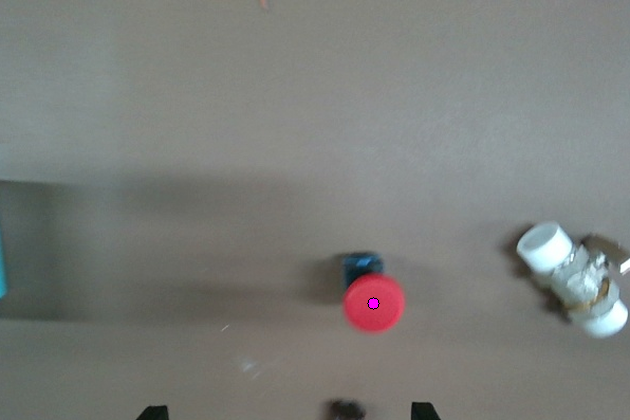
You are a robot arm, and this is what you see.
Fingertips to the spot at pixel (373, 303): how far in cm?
The gap from the gripper tips to the spot at pixel (373, 303) is around 11.4 centimeters.
